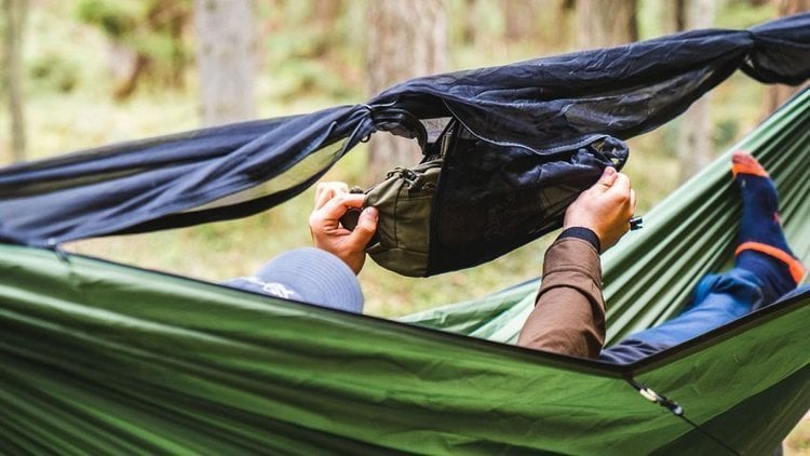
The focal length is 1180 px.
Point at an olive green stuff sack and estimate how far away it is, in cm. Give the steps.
Position in the image: (477, 200)
Edges: (369, 243), (626, 150)
Size in the image = sqrt((626 - 369)**2 + (243 - 150)**2) = 273 px
True size ~ 28.0 cm
Depth = focal length * true size / size in the image = 1180 * 28.0 / 273 = 121.0 cm
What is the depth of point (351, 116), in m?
1.153
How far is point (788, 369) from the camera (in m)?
1.237
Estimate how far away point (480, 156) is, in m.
1.200
